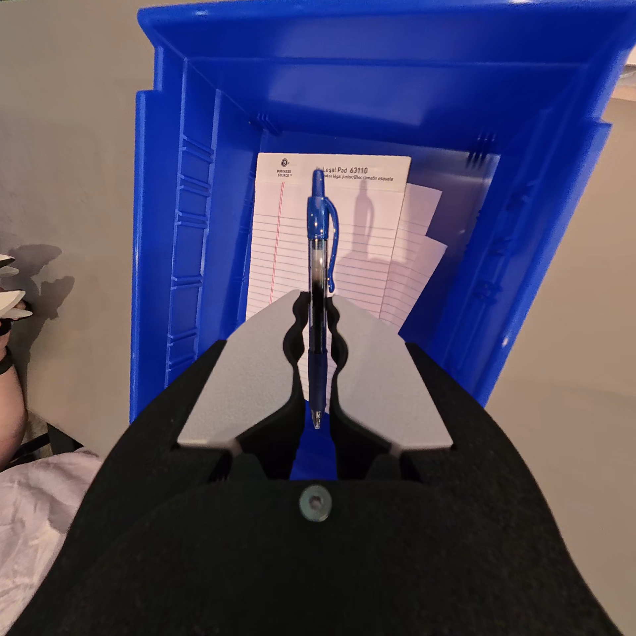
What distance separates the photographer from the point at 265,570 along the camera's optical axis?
0.134 feet

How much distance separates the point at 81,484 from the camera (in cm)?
44.1

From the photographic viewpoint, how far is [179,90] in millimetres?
160

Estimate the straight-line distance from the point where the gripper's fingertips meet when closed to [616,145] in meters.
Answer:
0.201

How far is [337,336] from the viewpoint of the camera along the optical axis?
0.100 meters

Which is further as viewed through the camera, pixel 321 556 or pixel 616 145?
pixel 616 145

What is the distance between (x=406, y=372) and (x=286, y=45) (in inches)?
6.45

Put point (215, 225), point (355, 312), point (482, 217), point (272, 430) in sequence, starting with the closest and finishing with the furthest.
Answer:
point (272, 430)
point (355, 312)
point (482, 217)
point (215, 225)

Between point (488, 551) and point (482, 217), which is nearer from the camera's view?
point (488, 551)

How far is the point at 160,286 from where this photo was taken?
0.622 feet

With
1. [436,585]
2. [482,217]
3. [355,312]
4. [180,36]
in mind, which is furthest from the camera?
[482,217]

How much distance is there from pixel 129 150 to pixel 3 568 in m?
0.547

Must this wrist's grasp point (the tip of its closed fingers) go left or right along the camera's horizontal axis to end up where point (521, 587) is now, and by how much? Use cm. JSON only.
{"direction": "right", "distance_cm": 3.1}

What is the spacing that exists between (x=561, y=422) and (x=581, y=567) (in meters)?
0.123

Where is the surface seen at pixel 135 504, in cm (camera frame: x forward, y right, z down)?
(5.1, -3.5, 3.6)

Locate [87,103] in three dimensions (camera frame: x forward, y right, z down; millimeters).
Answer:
(290, -250, -233)

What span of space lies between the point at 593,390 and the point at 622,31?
0.648ft

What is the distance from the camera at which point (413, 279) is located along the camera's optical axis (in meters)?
0.208

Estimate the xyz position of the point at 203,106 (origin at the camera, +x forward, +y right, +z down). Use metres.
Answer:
(0.177, -0.076, -0.140)

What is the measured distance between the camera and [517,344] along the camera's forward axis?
0.644 feet

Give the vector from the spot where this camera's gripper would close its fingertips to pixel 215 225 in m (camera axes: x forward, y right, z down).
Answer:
(0.072, -0.082, -0.064)

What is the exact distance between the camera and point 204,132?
18.3 centimetres

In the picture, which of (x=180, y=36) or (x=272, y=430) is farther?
(x=180, y=36)

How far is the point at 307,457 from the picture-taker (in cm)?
24.1

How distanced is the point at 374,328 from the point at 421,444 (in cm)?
4.6

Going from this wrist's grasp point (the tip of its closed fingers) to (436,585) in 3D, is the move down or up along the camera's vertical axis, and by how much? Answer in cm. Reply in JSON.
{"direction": "down", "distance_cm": 5.0}

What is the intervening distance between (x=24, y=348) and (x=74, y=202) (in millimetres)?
289
